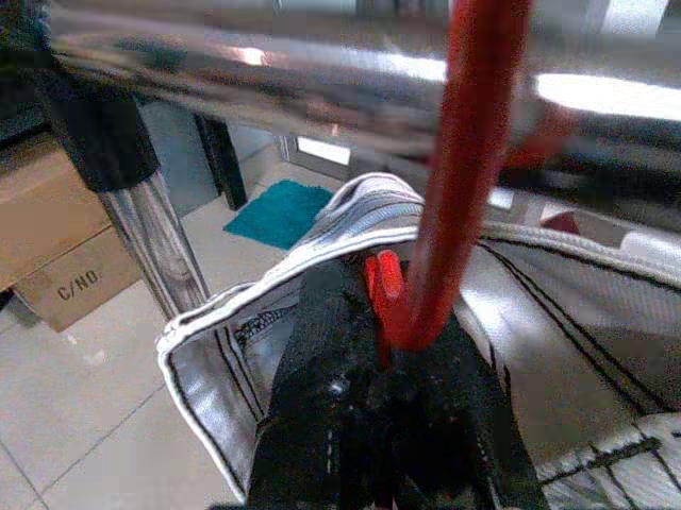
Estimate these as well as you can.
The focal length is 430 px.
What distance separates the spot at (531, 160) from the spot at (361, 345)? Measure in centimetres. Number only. 3.9
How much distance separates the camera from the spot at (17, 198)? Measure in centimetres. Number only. 94.9
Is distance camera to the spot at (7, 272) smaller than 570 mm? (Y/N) N
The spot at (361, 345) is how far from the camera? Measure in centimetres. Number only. 6.3
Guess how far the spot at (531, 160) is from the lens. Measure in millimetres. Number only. 68
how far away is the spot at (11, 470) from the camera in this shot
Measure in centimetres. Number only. 90.9
